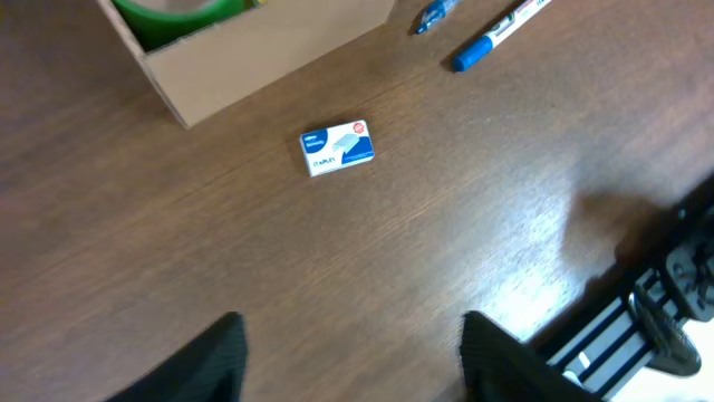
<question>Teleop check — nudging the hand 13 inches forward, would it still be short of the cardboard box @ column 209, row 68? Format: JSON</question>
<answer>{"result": false}</answer>
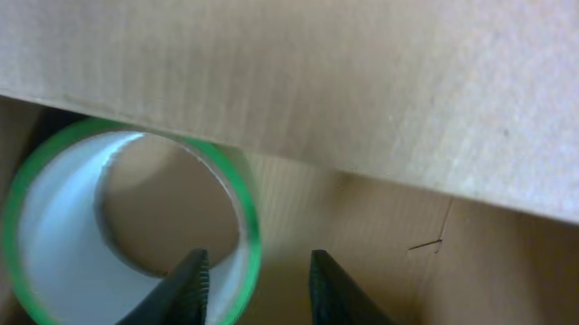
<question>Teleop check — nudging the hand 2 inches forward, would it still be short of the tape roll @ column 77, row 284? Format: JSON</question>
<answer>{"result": false}</answer>
